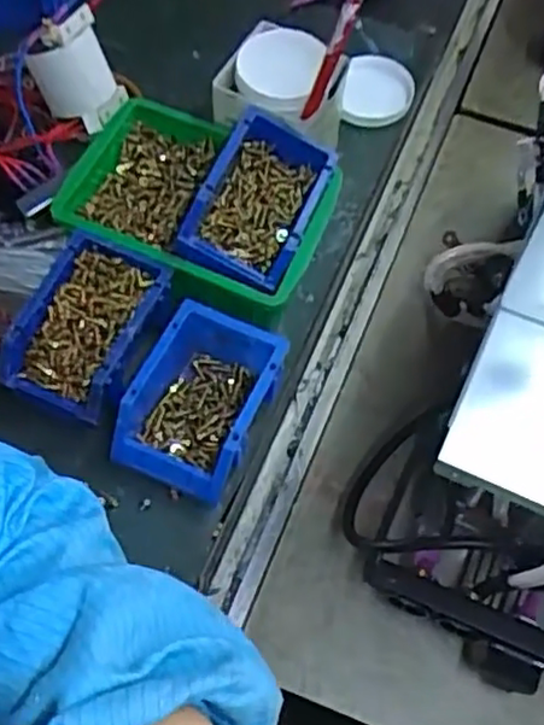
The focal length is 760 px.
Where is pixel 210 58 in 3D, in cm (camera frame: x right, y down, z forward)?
(-7.7, -37.8, 98.6)

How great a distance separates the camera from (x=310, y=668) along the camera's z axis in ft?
2.065

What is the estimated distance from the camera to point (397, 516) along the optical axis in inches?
27.53

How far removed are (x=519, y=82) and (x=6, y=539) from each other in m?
0.914

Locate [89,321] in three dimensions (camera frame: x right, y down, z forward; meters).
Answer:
(-0.168, -0.037, 0.707)

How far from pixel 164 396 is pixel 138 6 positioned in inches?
21.21

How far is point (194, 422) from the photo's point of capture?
27.74 inches

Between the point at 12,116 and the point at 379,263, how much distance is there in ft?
1.471

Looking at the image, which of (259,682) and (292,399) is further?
(292,399)

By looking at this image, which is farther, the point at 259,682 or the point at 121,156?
the point at 121,156

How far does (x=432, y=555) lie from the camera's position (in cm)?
60.4

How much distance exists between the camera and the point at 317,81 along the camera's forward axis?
0.763 meters

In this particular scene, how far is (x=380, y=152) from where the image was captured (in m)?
0.921

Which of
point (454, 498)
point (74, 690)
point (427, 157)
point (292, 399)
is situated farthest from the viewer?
point (427, 157)

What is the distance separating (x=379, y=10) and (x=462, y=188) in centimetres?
31.0

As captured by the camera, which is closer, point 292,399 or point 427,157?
point 292,399

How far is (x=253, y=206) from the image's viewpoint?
76.5 centimetres

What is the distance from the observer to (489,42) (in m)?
1.112

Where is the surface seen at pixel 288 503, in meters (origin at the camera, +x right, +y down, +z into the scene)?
(0.016, 0.133, 0.709)

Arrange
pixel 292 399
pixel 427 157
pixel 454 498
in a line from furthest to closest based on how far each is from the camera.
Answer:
pixel 427 157 → pixel 292 399 → pixel 454 498

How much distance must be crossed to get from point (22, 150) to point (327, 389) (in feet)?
1.333

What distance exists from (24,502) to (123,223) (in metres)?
0.499

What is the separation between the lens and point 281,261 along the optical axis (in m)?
0.724
